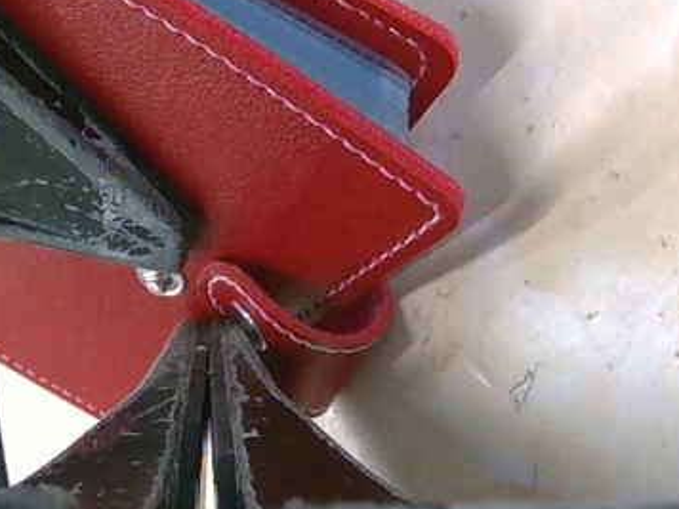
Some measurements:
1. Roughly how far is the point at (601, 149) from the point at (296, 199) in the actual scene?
about 4.1 cm
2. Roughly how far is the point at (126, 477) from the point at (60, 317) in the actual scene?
about 7.8 cm
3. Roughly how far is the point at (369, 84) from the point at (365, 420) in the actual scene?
about 5.7 cm
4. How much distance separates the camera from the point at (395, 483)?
about 13.3 cm
